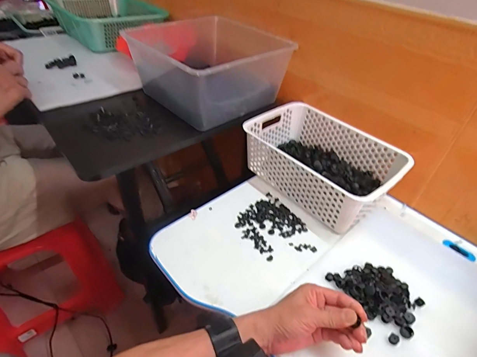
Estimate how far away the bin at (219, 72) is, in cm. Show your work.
Endpoints: (135, 68), (297, 45)
Physical size ~ 39.4 cm
Size in the image = sqrt((297 - 135)**2 + (68 - 45)**2) = 164 px
Focal length ~ 300 px
Distance from the camera = focal length * physical size / size in the image = 300 * 39.4 / 164 = 72.1 cm
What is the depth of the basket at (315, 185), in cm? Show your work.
Endpoints: (245, 121), (370, 210)
Physical size ~ 33.7 cm
Size in the image = sqrt((370 - 245)**2 + (210 - 121)**2) = 153 px
Distance from the camera = focal length * physical size / size in the image = 300 * 33.7 / 153 = 66.1 cm
